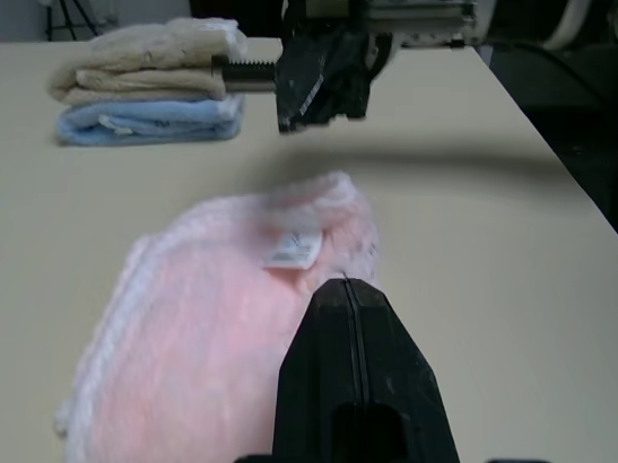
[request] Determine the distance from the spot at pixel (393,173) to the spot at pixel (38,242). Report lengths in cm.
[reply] 27.4 cm
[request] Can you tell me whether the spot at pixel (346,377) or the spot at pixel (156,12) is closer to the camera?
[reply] the spot at pixel (346,377)
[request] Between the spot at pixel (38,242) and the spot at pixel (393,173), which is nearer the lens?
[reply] the spot at pixel (38,242)
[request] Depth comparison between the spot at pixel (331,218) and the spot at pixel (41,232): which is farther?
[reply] the spot at pixel (41,232)
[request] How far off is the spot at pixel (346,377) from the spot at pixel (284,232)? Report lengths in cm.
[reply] 15.6 cm
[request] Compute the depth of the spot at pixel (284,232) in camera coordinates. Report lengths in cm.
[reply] 23.4 cm
